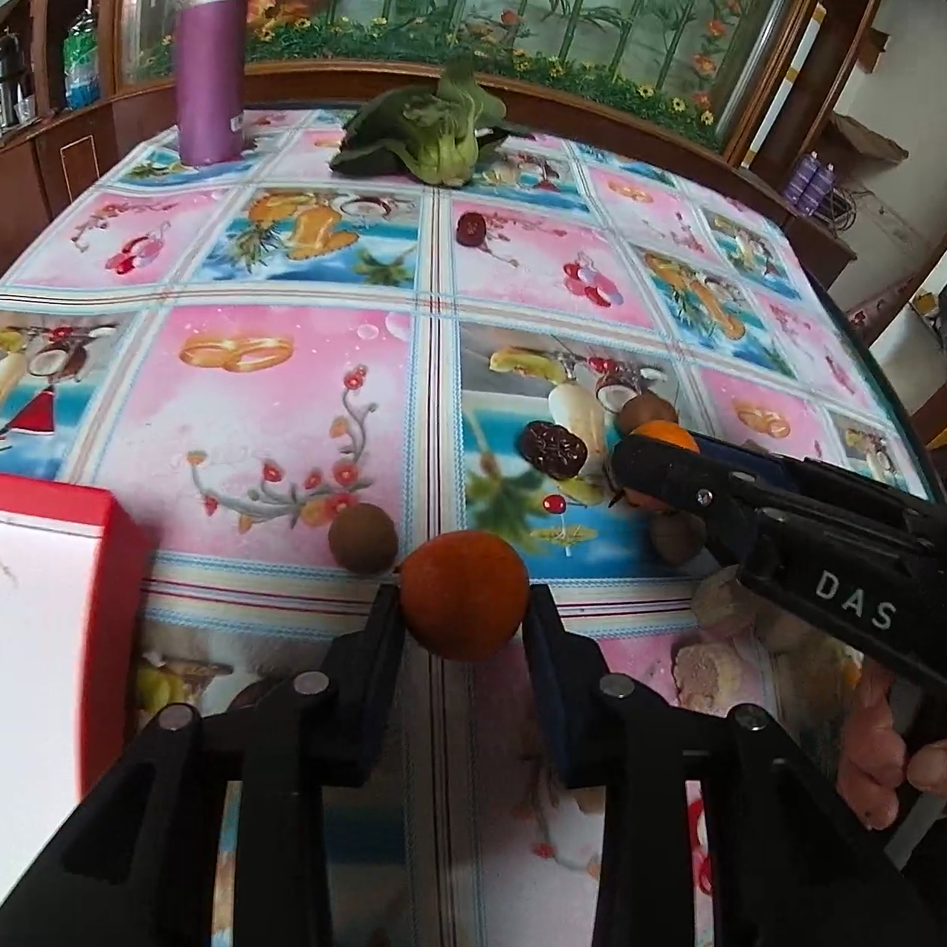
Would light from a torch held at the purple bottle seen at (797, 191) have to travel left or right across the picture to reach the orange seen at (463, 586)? left
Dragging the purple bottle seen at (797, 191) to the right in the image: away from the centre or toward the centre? away from the centre
